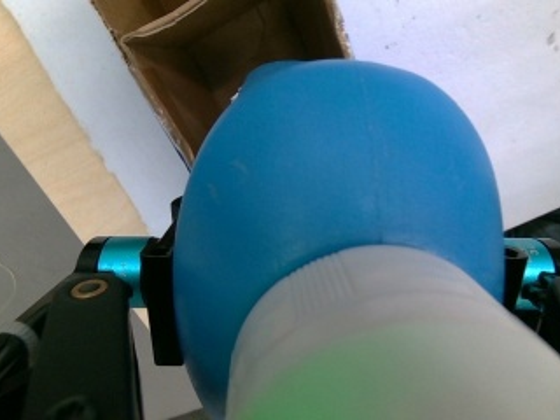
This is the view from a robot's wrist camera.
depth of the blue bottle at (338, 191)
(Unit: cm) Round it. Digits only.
8

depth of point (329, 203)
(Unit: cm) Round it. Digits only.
8

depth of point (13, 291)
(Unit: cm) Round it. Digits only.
119

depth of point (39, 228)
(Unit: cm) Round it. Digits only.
113

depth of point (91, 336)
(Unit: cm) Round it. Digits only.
7

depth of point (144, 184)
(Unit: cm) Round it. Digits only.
36

